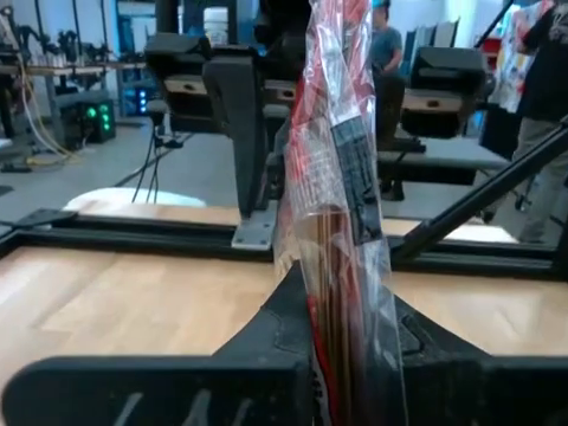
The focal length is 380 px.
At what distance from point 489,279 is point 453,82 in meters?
0.387

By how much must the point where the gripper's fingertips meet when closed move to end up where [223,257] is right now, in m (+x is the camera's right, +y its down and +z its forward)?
(-0.092, 0.038, 0.395)

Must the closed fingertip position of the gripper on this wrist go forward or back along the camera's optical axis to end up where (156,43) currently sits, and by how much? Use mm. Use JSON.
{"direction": "forward", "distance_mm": 101}

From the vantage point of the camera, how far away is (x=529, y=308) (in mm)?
434

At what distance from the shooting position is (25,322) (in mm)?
372

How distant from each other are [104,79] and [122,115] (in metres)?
0.493

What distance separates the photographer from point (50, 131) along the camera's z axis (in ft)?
13.729

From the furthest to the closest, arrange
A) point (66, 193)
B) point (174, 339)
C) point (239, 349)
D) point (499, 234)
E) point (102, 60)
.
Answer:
point (102, 60)
point (66, 193)
point (499, 234)
point (174, 339)
point (239, 349)

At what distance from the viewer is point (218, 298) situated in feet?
1.396

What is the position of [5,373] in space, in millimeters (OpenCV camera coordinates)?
(-228, 131, 312)

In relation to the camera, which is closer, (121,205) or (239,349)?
(239,349)

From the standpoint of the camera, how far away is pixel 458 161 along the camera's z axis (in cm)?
79.9

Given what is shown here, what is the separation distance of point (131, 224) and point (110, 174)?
332.8 cm

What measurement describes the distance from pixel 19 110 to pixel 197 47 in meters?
4.823

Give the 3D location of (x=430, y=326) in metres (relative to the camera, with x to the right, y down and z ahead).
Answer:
(0.026, 0.020, 0.067)

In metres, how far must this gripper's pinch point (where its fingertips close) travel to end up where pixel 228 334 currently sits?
0.287

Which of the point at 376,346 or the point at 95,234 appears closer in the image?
the point at 376,346

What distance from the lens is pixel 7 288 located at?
422mm

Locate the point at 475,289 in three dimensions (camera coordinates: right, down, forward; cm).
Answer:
(23.6, 9.4, 46.7)

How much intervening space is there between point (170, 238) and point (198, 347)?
20.4cm

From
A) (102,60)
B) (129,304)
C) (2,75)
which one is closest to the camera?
(129,304)

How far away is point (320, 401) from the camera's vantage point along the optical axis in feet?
0.250

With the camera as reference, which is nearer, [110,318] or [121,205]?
[110,318]

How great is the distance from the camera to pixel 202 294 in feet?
1.415

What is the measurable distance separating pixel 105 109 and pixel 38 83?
2.431 feet

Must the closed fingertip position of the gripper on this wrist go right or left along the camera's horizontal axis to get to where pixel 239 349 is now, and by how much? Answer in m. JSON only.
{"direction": "left", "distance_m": 0.019}

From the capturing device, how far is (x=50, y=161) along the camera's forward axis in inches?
147.92
